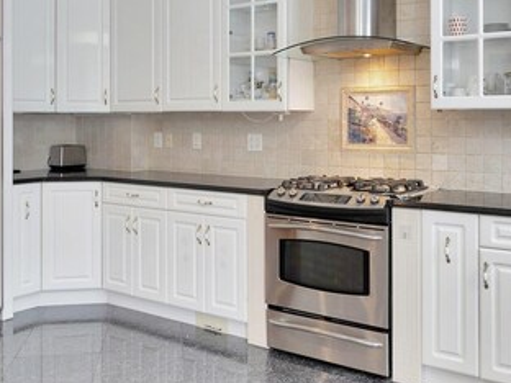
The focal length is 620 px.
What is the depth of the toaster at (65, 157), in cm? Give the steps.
Edges: (47, 157), (87, 157)
True span: about 30.9 cm
Span in pixels = 87 - 47 = 40 px
Distance from the camera = focal length * true span / span in pixels = 620 * 30.9 / 40 = 478.9 cm
